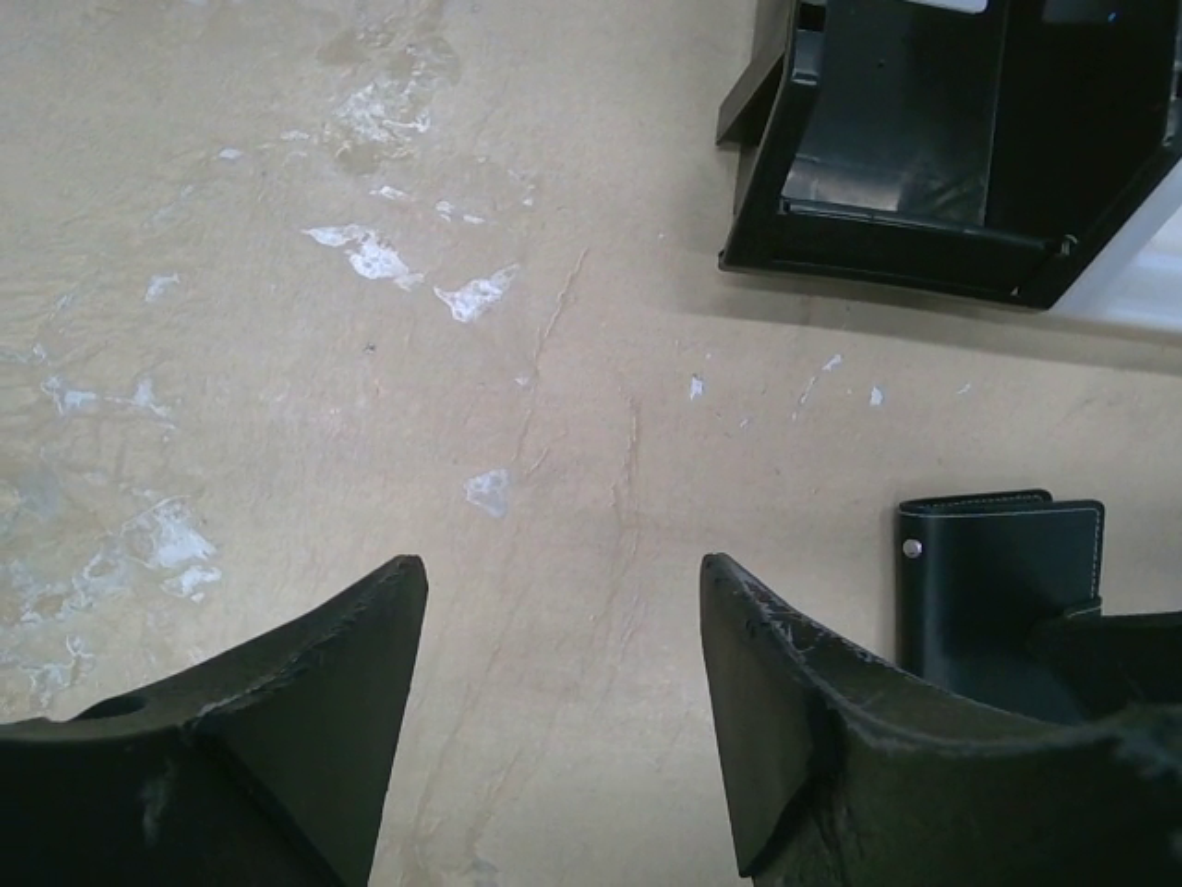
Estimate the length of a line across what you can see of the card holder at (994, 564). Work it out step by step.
Real span ≈ 7.8 cm
Edge pixels: (898, 599), (1099, 608)
Span in the image = √((1099 − 898)² + (608 − 599)²) = 201 px
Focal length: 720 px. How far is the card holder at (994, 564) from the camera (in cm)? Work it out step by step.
Distance = focal length × real span / span in the image = 720 × 7.8 / 201 = 27.9 cm
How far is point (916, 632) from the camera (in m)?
0.271
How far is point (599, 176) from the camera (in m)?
0.261
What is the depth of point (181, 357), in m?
0.248
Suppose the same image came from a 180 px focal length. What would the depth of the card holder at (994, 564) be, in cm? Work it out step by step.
Distance = focal length × real span / span in the image = 180 × 7.8 / 201 = 7.0 cm
